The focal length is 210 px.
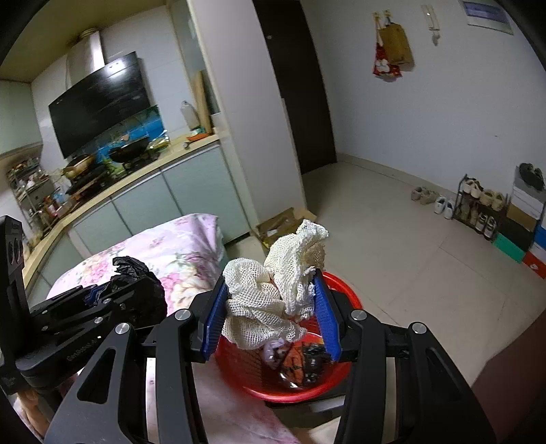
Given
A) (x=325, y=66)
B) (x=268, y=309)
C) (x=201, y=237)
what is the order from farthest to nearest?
(x=325, y=66) > (x=201, y=237) > (x=268, y=309)

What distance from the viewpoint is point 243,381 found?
0.655 ft

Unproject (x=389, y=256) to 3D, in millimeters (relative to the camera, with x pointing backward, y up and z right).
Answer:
(-1068, -185, 682)

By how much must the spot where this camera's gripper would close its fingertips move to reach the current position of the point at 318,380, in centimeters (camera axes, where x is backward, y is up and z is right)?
(-13.9, -21.9, 7.7)

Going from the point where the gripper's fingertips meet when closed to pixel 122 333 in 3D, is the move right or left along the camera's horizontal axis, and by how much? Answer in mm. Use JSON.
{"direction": "left", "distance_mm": 56}

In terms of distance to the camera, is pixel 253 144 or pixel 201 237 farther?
pixel 253 144

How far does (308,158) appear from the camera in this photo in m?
2.183

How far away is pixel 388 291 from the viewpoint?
897 mm

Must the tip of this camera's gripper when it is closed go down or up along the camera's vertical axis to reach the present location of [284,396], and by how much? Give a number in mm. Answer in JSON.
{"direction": "down", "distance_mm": 150}

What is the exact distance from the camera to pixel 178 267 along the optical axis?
368 mm

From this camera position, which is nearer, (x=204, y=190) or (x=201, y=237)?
(x=201, y=237)

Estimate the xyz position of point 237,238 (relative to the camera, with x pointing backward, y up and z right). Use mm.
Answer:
(-1560, -104, -249)

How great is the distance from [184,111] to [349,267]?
1.577 meters

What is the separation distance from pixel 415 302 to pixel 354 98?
1810mm

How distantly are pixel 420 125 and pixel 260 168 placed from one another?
1351mm

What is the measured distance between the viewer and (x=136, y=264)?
17.1 cm

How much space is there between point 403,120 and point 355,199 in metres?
0.834

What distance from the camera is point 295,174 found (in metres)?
1.160

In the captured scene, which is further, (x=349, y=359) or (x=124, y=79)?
(x=124, y=79)

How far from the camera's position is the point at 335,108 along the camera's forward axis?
6.359 ft

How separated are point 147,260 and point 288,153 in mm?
889

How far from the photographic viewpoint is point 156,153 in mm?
1257

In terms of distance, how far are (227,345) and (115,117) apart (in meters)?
1.661

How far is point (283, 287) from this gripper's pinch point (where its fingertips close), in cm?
2.9

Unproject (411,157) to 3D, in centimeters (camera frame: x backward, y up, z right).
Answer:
(-146.7, 57.8, 122.6)

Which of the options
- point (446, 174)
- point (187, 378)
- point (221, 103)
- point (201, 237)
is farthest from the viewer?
point (446, 174)

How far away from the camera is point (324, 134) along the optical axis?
212.9cm
